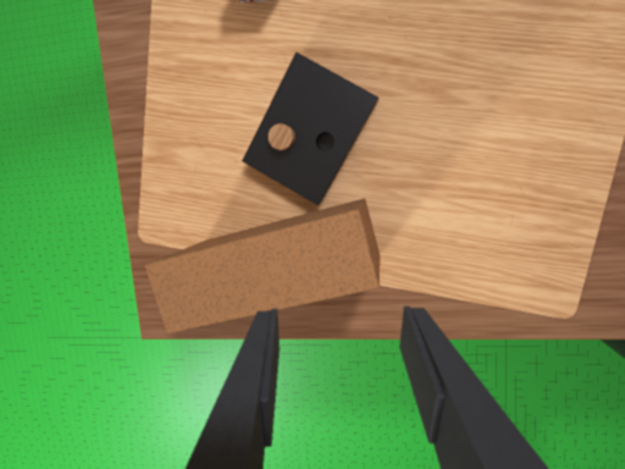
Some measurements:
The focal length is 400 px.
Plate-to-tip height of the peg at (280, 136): 13 mm
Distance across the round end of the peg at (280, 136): 24 mm
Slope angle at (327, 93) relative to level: 0 degrees
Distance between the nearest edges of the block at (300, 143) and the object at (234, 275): 6 mm
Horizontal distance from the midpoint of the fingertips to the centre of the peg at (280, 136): 120 mm
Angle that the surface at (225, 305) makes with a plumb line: 90 degrees
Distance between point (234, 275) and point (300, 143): 155 mm
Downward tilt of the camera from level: 77 degrees
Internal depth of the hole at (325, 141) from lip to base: 17 mm
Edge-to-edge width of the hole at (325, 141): 19 mm
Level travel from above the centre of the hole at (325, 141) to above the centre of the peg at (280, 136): 43 mm
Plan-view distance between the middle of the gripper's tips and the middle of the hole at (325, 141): 91 mm
